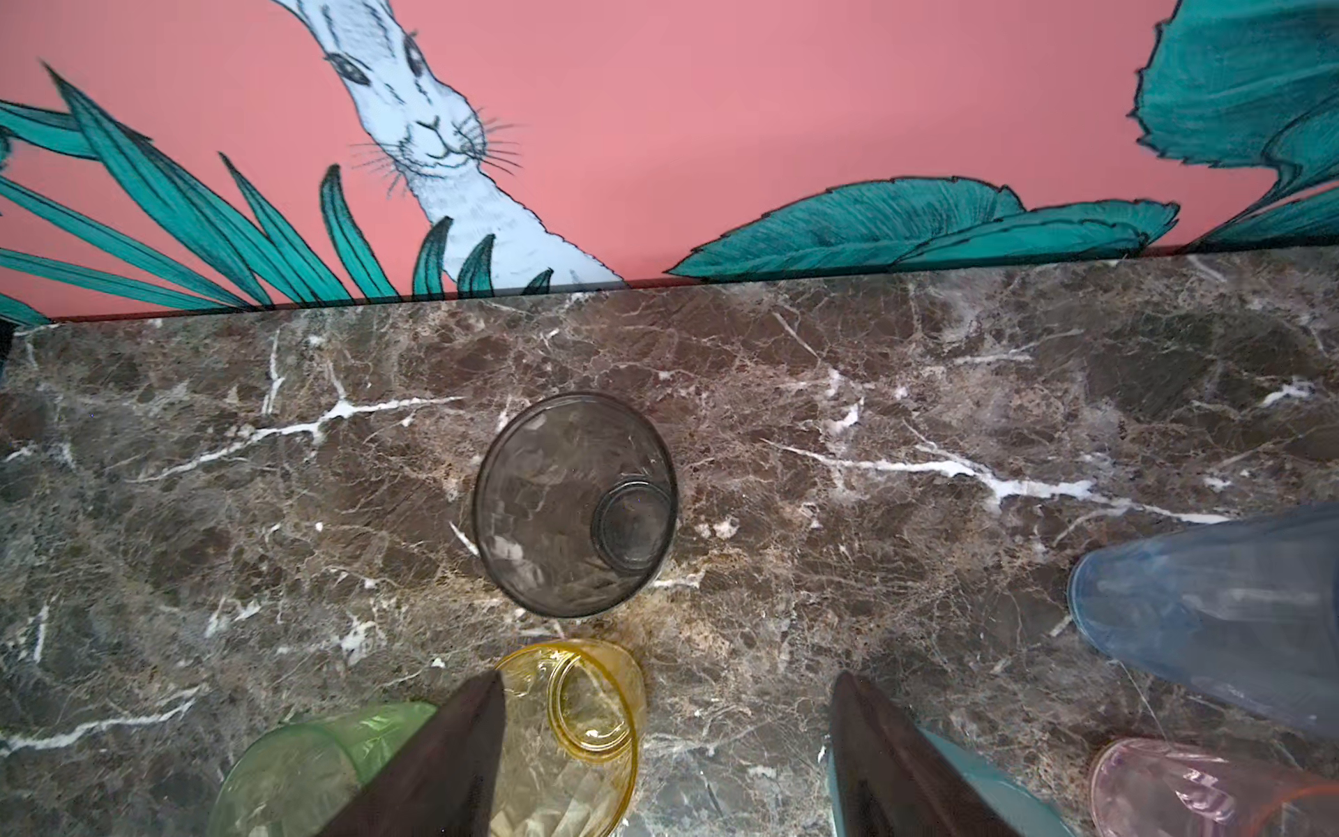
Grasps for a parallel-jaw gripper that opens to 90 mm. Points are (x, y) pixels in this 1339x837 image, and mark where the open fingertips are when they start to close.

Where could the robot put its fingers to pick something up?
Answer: [[495, 608], [590, 565]]

